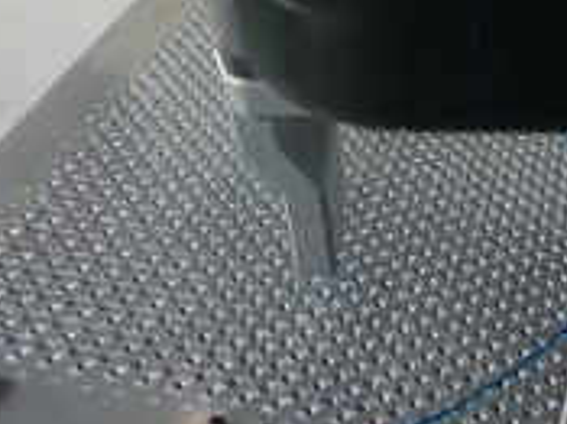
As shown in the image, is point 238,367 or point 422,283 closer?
point 238,367

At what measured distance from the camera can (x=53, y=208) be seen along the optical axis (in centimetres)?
74.1

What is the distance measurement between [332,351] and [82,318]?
0.159 m

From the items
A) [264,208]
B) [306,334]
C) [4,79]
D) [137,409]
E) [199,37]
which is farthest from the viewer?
[4,79]

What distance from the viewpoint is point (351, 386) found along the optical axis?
0.604 metres

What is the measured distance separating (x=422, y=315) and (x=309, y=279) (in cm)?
9.1

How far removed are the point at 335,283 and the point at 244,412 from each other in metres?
0.125

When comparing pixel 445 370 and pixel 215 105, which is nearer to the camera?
pixel 445 370

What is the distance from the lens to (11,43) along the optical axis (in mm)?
1946

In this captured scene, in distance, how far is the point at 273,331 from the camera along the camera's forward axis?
642mm

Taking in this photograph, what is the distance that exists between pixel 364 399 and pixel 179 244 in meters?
0.189

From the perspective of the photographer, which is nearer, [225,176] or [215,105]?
[225,176]

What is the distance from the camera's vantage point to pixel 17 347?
63.5cm

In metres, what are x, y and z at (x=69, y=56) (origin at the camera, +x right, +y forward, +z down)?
(-0.393, 1.926, -0.291)

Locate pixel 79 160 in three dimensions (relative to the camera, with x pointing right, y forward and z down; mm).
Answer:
(-153, 787, -40)

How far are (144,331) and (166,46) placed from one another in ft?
1.191

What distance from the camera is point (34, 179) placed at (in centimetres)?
76.7

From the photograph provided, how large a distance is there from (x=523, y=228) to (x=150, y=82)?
13.84 inches

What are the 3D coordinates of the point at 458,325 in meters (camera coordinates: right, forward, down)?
(0.115, 0.642, 0.075)

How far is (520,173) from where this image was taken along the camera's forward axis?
0.776 m

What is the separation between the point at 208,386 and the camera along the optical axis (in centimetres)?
60.6

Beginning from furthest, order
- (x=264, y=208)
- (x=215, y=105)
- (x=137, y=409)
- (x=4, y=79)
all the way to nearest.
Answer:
(x=4, y=79) > (x=215, y=105) > (x=264, y=208) > (x=137, y=409)

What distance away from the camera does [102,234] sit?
2.355 ft
